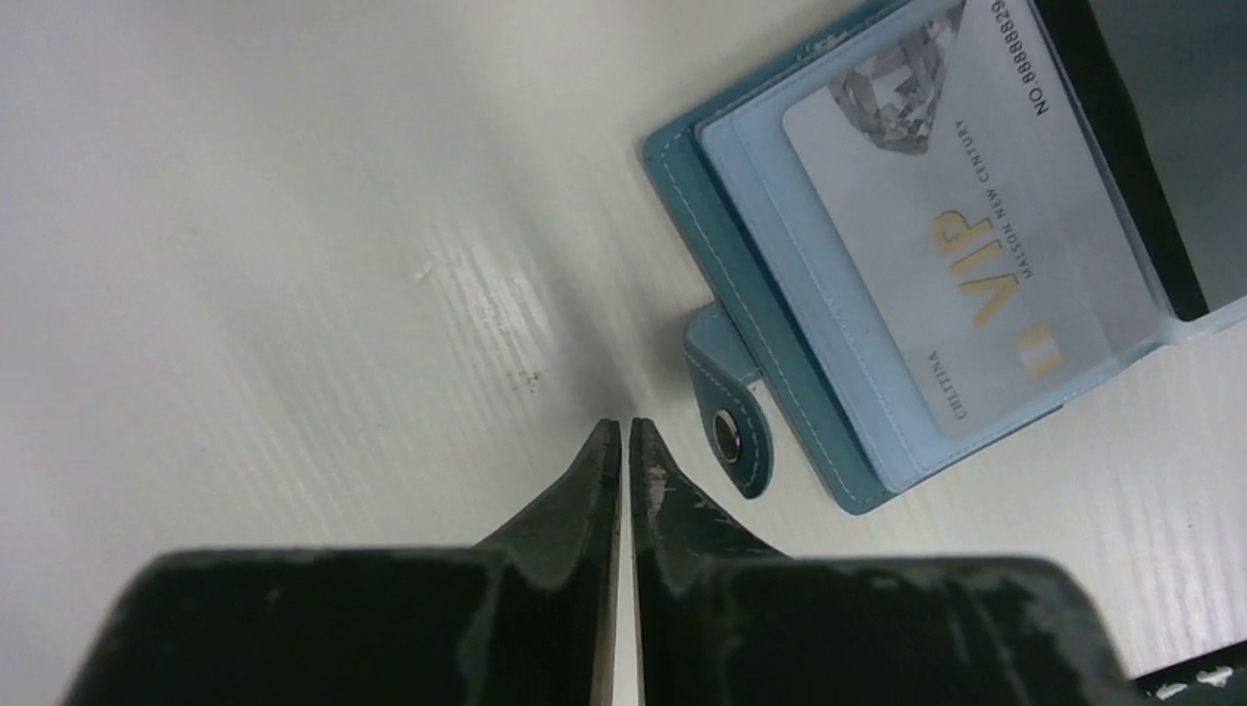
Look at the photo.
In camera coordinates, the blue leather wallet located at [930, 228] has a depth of 13.6 cm.
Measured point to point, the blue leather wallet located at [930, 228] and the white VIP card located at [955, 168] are 1.3 cm apart.
